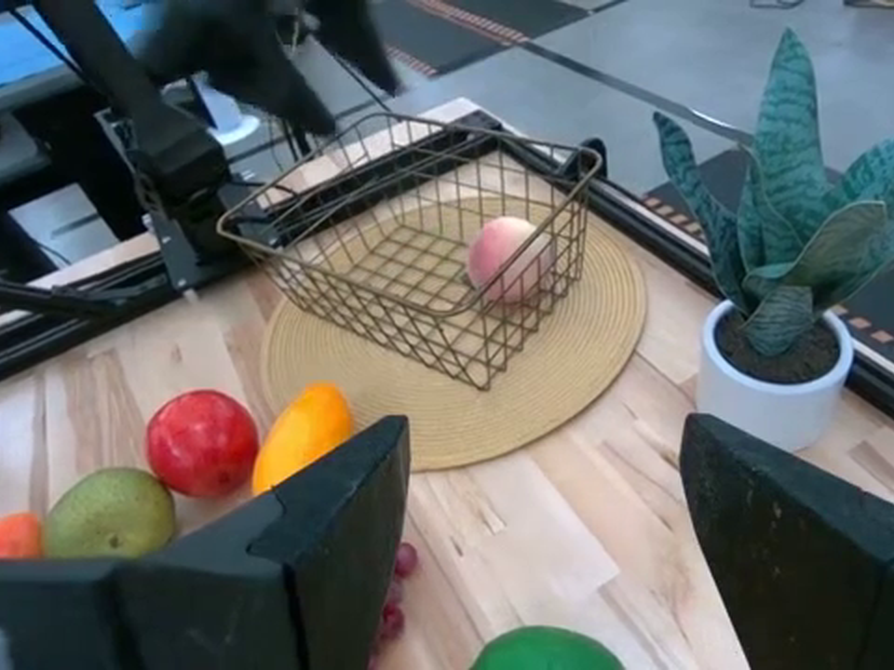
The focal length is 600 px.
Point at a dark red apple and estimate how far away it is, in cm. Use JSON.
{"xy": [200, 436], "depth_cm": 44.6}
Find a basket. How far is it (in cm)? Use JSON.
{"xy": [362, 239], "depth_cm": 70.8}
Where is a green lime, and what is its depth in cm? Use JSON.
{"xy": [541, 641], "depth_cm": 31.3}
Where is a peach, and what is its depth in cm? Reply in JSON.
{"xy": [507, 231], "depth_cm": 54.0}
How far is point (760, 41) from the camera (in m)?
2.973
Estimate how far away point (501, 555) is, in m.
0.411
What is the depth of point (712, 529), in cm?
9.2
